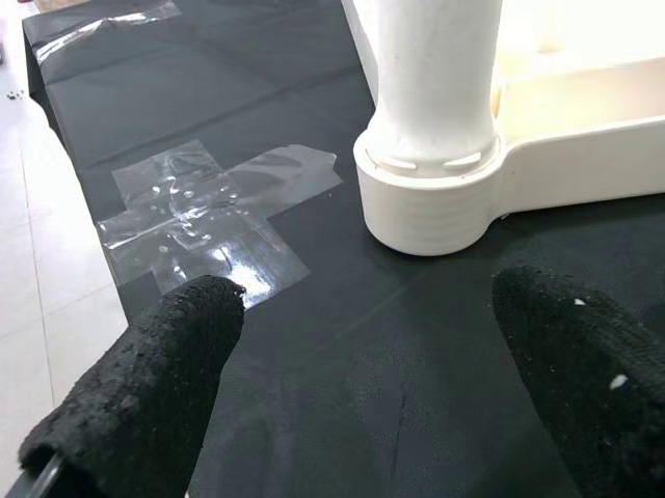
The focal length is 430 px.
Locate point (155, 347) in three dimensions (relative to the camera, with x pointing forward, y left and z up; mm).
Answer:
(68, 29, -15)

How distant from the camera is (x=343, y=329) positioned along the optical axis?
0.200 metres

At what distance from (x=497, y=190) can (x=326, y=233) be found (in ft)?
0.308

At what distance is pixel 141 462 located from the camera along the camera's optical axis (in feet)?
0.198

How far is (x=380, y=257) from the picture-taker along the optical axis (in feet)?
0.749

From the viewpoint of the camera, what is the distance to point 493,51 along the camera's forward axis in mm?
162

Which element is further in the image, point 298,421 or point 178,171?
point 178,171

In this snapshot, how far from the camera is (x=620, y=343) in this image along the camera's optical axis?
66mm

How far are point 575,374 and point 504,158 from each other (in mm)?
138

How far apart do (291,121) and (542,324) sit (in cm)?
28.7

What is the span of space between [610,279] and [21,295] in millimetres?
1390

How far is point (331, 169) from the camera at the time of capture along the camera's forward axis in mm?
287

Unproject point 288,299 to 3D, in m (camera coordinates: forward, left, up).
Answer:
(0.216, 0.024, -0.025)

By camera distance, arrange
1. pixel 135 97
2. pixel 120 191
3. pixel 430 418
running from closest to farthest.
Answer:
1. pixel 430 418
2. pixel 120 191
3. pixel 135 97

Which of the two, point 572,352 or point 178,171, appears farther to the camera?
point 178,171

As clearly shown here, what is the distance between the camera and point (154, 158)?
12.68 inches

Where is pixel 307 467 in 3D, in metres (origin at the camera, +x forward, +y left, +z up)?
(0.160, 0.010, -0.081)

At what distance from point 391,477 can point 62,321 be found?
116.9 cm

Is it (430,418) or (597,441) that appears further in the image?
(430,418)

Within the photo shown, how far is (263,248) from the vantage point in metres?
0.244

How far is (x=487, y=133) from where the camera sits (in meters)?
0.189

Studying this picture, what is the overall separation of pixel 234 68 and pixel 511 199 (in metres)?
0.316

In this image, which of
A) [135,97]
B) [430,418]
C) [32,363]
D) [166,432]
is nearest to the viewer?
[166,432]
